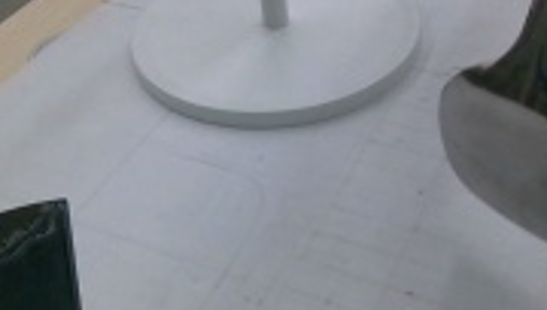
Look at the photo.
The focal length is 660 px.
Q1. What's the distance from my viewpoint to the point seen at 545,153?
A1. Looks like 238 mm.

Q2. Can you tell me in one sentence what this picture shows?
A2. It shows a round white base with a thin upright post on a pale, marked surface, with dark and grey objects partly in view at the edges.

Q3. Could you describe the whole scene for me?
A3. A round white base with a thin post rising from it stands on a pale surface covered in faint lines and marks. A dark, shiny object pokes in at the lower left, and a rounded grey shape with a dark upper part comes in from the right. A strip of light tan material runs across the upper left corner.

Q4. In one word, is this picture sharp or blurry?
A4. Blurry

